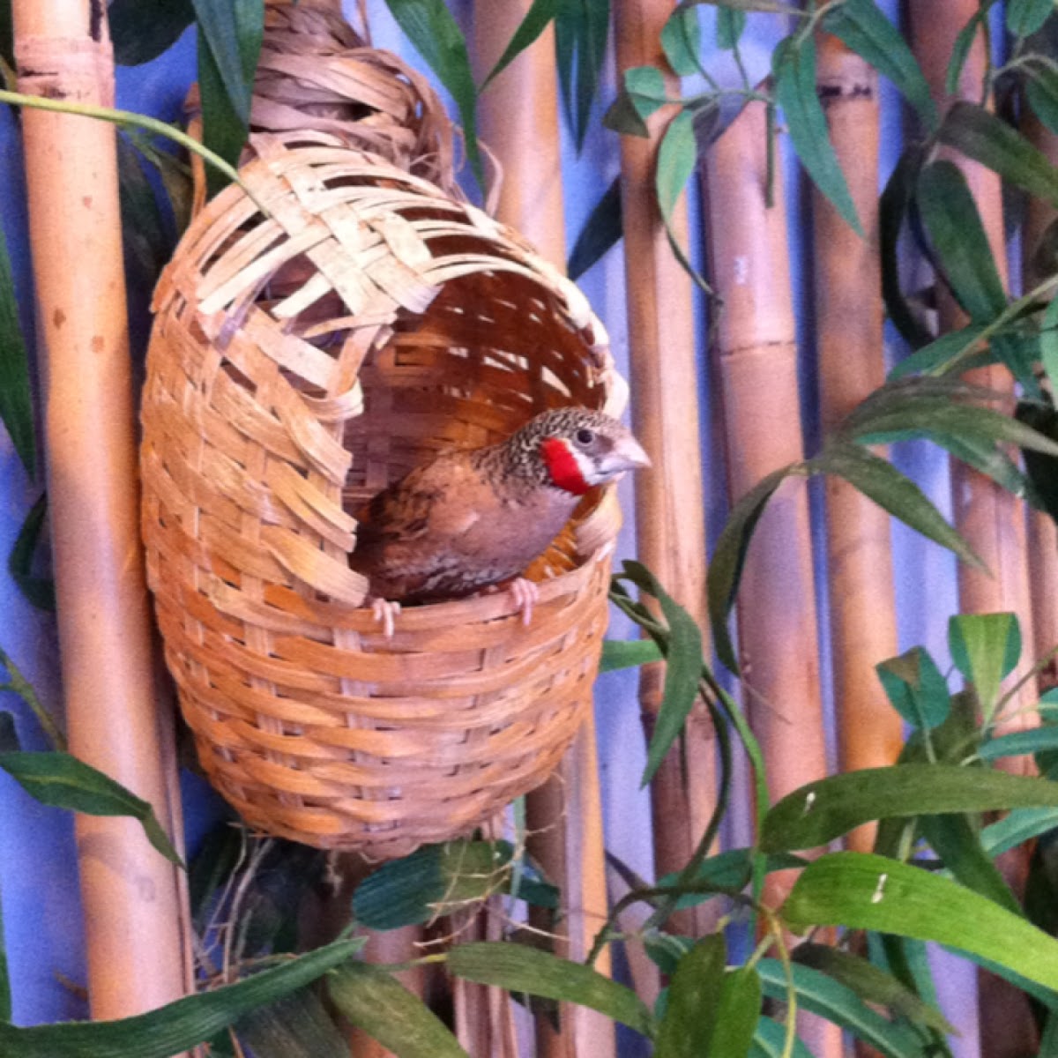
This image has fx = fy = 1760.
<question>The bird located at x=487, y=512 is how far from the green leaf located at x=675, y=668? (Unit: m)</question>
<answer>About 0.073 m</answer>
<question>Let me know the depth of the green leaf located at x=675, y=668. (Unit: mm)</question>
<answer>About 514 mm</answer>
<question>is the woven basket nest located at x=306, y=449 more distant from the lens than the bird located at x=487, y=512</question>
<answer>No</answer>
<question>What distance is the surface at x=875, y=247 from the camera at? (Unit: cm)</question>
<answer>About 66.9 cm</answer>
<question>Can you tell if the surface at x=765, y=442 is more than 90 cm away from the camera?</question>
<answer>No</answer>
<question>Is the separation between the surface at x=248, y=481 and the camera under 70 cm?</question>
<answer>Yes</answer>
